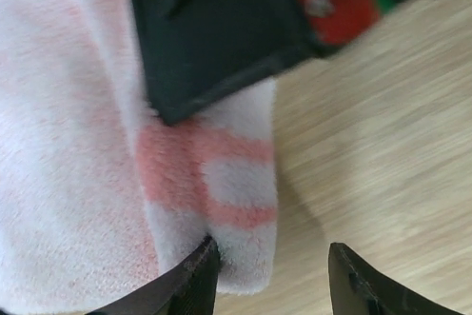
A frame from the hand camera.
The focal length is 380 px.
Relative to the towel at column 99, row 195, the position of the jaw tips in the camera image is lower.
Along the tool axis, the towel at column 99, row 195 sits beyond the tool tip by 0.009 m.
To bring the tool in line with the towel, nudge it left.
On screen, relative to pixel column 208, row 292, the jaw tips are higher.
